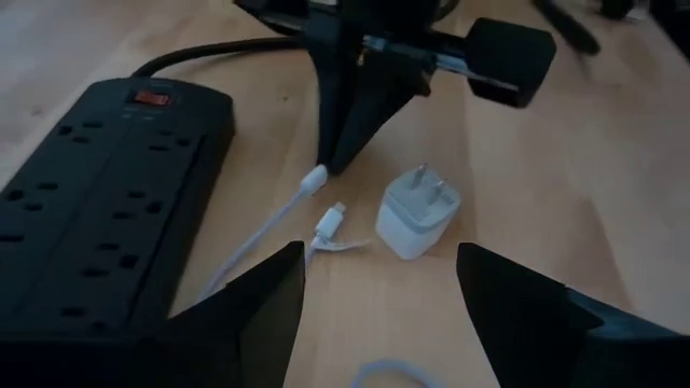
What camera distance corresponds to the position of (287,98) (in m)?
0.276

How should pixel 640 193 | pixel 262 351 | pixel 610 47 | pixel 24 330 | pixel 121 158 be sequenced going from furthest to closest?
pixel 610 47 > pixel 640 193 > pixel 121 158 > pixel 24 330 > pixel 262 351

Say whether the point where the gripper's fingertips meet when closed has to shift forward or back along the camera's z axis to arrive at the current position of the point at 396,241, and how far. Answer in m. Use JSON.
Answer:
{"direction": "forward", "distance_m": 0.085}

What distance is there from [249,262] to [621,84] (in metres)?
0.376

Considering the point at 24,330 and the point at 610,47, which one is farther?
the point at 610,47

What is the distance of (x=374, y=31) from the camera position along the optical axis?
19.0 centimetres

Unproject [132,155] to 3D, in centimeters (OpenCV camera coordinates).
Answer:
(-11.6, -2.2, 18.8)

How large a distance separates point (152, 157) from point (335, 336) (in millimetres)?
135

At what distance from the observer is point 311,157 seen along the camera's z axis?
0.241m

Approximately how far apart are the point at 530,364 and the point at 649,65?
435mm

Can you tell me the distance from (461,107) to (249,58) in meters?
0.186

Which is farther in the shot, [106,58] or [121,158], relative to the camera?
[106,58]

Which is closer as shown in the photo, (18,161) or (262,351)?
(262,351)

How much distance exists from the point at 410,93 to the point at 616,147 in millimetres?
190

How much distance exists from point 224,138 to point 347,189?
3.41 inches

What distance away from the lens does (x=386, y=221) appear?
0.191m

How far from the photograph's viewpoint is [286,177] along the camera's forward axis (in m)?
0.228

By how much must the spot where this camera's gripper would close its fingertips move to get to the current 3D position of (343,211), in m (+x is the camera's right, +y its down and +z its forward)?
(-0.013, -0.010, 0.103)

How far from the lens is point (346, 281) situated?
0.188m

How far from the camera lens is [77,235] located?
15.6cm

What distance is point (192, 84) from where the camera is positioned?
23.3 cm

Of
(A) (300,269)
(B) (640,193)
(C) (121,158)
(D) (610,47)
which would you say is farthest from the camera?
(D) (610,47)

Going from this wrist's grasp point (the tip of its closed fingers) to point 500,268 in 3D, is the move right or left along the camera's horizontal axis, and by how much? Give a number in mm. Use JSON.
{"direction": "right", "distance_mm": 27}

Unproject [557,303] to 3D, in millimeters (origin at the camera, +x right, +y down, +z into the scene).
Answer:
(40, 20, 66)

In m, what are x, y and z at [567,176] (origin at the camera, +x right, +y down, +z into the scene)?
(0.160, -0.015, 0.252)

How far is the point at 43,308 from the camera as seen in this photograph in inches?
5.35

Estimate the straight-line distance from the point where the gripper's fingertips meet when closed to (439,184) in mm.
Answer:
86
